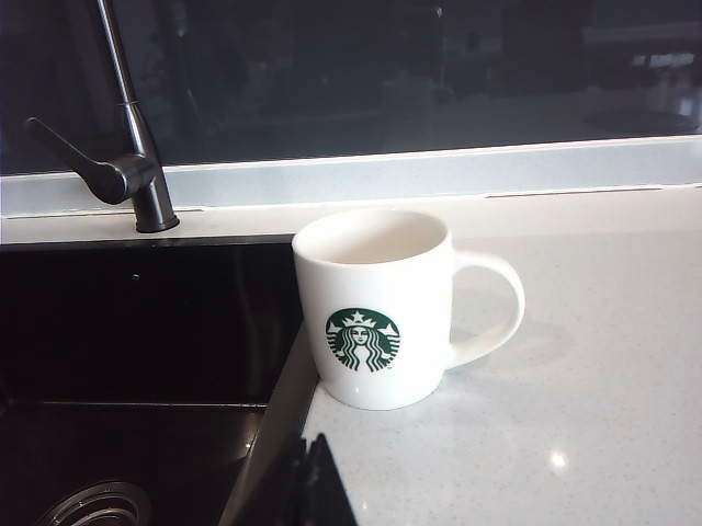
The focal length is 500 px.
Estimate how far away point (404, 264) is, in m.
0.23
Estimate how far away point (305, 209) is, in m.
0.59
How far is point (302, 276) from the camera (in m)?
0.26
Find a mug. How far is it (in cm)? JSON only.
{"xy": [376, 269], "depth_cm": 22.9}
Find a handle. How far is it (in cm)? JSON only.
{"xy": [472, 350], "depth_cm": 29.7}
